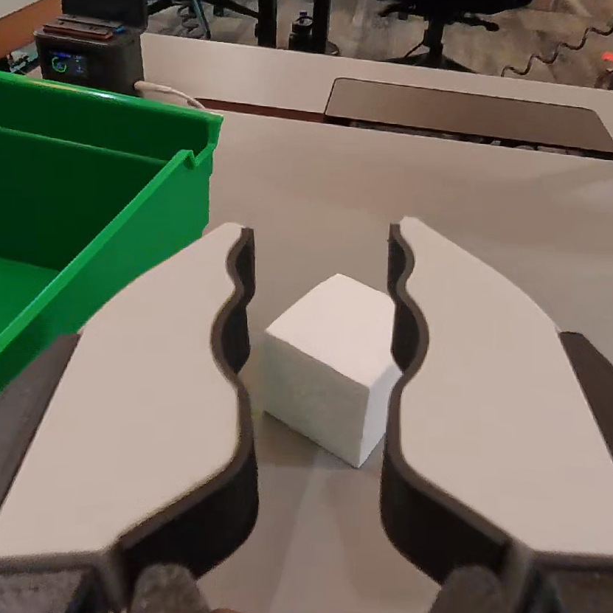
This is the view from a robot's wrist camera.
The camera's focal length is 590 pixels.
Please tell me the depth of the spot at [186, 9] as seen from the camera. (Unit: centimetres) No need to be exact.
300
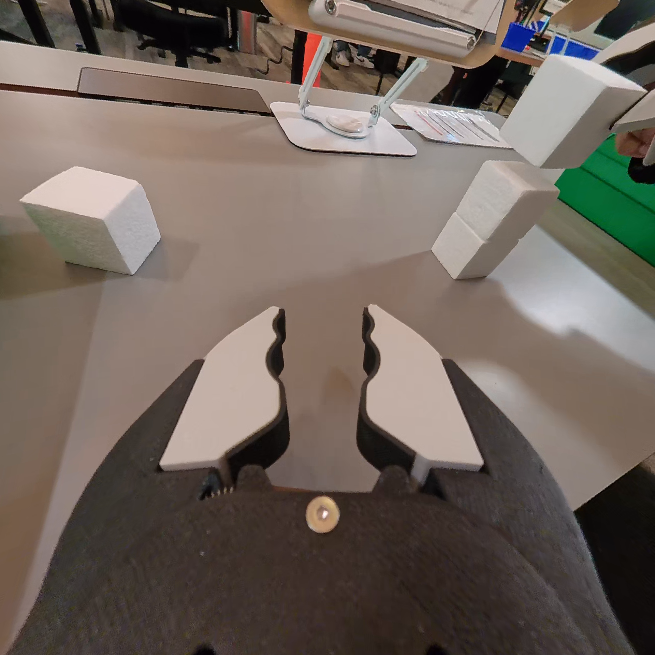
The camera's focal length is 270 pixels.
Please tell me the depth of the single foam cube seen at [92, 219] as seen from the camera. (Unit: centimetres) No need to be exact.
17
